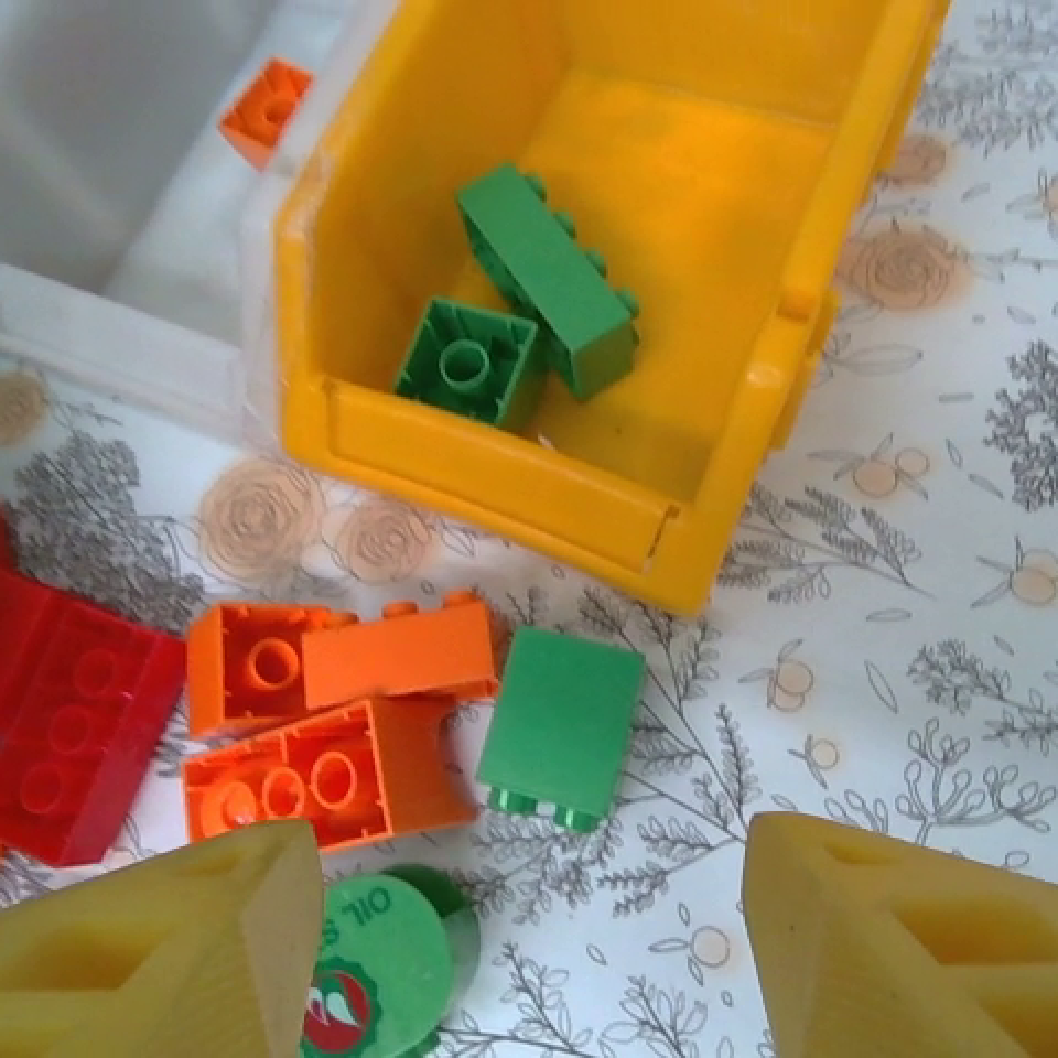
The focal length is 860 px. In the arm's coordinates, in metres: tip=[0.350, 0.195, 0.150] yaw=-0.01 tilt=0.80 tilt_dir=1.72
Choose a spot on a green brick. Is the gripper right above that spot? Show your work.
Green brick: at (560, 728)
Going straight down, the gripper lands at: (616, 847)
Error right in the image ≈ -0.009 m
Error up in the image ≈ 0.027 m
Image right, in the arm's axes = (cos(yaw), sin(yaw)) = (cos(-0.01), sin(-0.01)) = (1.000, -0.010)
Image up, in the arm's axes = (-sin(yaw), cos(yaw)) = (0.010, 1.000)
Move = error right × image right + error up × image up = -0.009 × (1.000, -0.010) + 0.027 × (0.010, 1.000) = (-0.009, 0.027) m
New position = tip + move = (0.350, 0.195) + (-0.009, 0.027) = (0.341, 0.222) m
Length of the move = √((-0.009)² + 0.027²) = 0.028 m
Lined up (within 0.02 m)? 0.028 ≥ 0.02, so no
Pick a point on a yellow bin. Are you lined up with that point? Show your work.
Yellow bin: at (472, 474)
Going straight down, the gripper lands at: (616, 847)
Error right in the image ≈ -0.028 m
Error up in the image ≈ 0.088 m
Image right, in the arm's axes = (cos(yaw), sin(yaw)) = (cos(-0.01), sin(-0.01)) = (1.000, -0.010)
Image up, in the arm's axes = (-sin(yaw), cos(yaw)) = (0.010, 1.000)
Move = error right × image right + error up × image up = -0.028 × (1.000, -0.010) + 0.088 × (0.010, 1.000) = (-0.027, 0.088) m
New position = tip + move = (0.350, 0.195) + (-0.027, 0.088) = (0.323, 0.283) m
Length of the move = √((-0.027)² + 0.088²) = 0.092 m
Lined up (within 0.02 m)? 0.092 ≥ 0.02, so no
